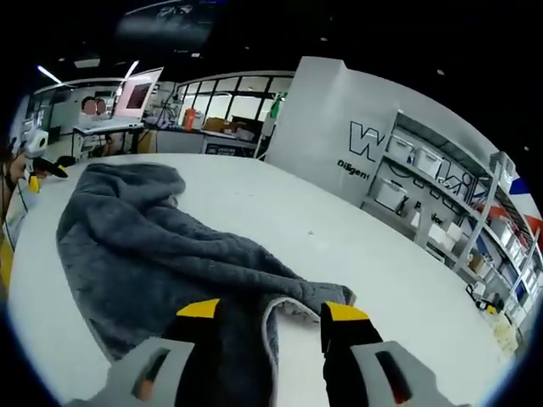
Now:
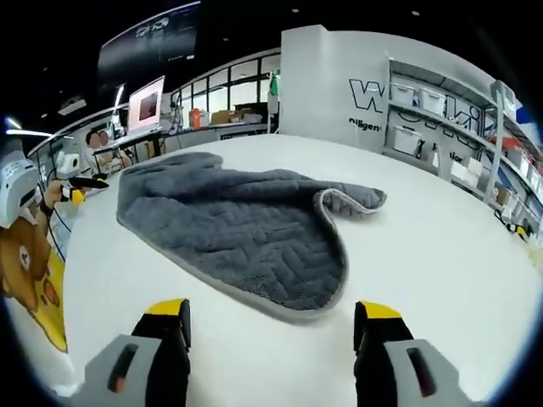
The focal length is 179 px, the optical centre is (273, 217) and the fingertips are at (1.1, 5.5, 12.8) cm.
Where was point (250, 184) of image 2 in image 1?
[191, 258]
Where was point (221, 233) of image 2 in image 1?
[143, 326]
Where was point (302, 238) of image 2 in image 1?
[228, 360]
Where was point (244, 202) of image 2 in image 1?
[180, 279]
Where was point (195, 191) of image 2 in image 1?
[128, 246]
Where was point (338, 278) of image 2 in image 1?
out of view
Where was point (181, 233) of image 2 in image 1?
[102, 308]
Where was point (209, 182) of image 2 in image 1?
[144, 240]
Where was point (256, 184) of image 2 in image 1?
[197, 261]
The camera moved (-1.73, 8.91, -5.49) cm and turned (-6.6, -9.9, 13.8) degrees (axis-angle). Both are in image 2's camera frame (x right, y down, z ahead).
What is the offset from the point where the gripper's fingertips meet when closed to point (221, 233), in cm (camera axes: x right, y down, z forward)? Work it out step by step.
Same point in image 1: (143, 326)
Lens distortion: too large to triangulate
Estimated depth ≈ 19.2 cm
Right of the camera = (x - centre x) * depth / focal length = (221 - 273) * 19.2 / 179 = -5.6 cm
Down from the camera = (y - centre y) * depth / focal length = (233 - 217) * 19.2 / 179 = 1.7 cm
Offset = (right, down, depth) - fingertips = (-5.6, 1.7, 19.2) - (1.1, 5.5, 12.8) = (-6.7, -3.8, 6.4) cm
Between the fingers? no
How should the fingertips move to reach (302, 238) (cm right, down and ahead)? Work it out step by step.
Same point in image 1: (228, 360)
Lens distortion: too large to triangulate
Estimated depth ≈ 18.9 cm
Right of the camera = (x - centre x) * depth / focal length = (302 - 273) * 18.9 / 179 = 3.1 cm
Down from the camera = (y - centre y) * depth / focal length = (238 - 217) * 18.9 / 179 = 2.2 cm
Offset = (right, down, depth) - fingertips = (3.1, 2.2, 18.9) - (1.1, 5.5, 12.8) = (2.0, -3.3, 6.1) cm
Between the fingers? no
